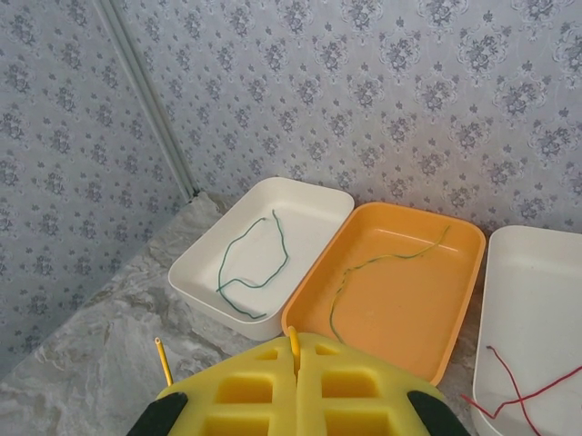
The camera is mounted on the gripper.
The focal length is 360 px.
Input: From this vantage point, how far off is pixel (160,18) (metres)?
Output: 0.721 metres
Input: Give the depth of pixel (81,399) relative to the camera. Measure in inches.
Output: 23.5 inches
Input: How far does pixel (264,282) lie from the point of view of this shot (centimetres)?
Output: 71.3 centimetres
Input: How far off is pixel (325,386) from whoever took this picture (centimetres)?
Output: 7.1 centimetres
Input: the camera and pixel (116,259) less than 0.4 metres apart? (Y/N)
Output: N
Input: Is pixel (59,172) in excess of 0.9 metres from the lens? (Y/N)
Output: N
